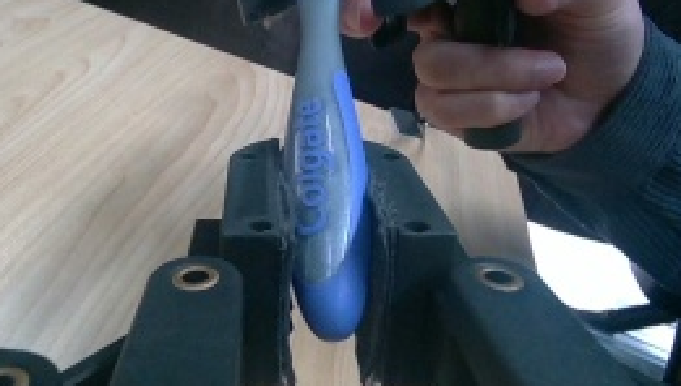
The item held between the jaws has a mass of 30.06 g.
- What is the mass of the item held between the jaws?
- 30.06 g
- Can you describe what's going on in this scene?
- A blue and grey Colgate toothbrush is held upright between two black gripper jaws above a light wood-grain surface. On the right, a person's hand in a dark sleeve is holding something dark.
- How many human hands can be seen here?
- One hand
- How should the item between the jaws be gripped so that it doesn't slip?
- Hold it by the thick part of its handle with a firm but gentle squeeze.
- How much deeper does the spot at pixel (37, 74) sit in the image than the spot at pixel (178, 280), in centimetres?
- 29.9 centimetres
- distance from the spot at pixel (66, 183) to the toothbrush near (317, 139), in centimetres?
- 24.6 centimetres
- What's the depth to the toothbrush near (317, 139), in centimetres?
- 9.0 centimetres
